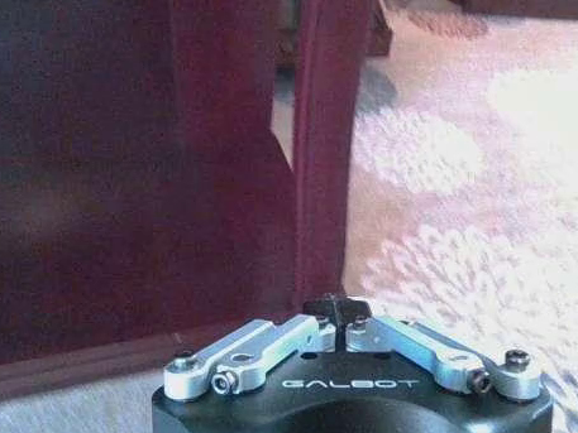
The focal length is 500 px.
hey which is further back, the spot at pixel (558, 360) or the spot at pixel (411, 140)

The spot at pixel (411, 140).

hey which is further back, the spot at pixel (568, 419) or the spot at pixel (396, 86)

The spot at pixel (396, 86).

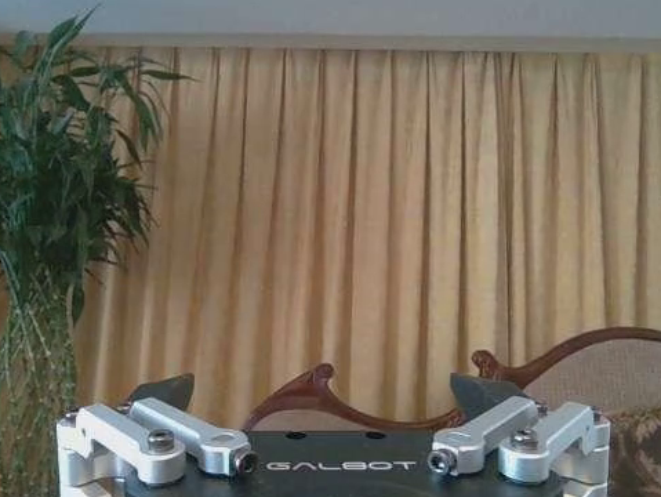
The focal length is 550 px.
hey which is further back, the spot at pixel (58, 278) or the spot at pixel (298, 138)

The spot at pixel (298, 138).

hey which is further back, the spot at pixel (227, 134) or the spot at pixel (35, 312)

The spot at pixel (227, 134).

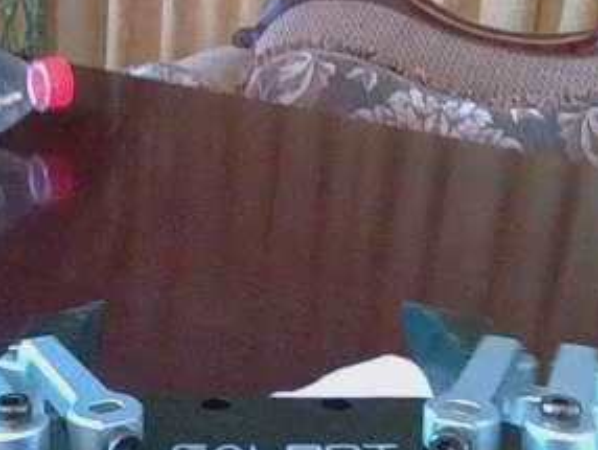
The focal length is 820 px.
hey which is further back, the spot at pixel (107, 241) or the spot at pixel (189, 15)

The spot at pixel (189, 15).

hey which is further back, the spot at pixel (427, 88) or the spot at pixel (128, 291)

The spot at pixel (427, 88).

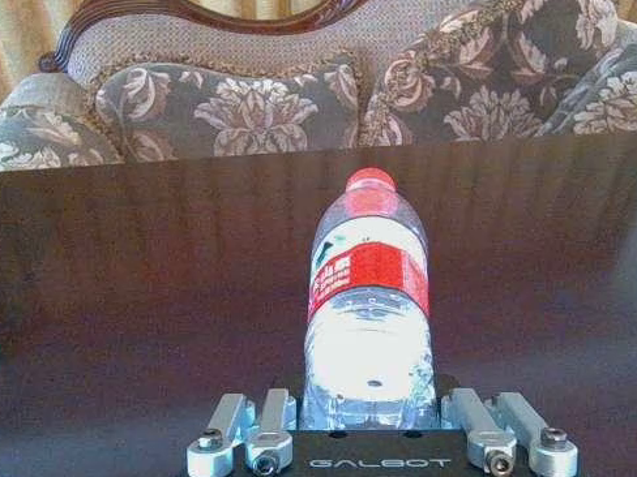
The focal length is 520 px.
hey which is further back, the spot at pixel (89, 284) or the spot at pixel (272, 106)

The spot at pixel (272, 106).

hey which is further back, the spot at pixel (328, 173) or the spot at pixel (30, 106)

The spot at pixel (30, 106).

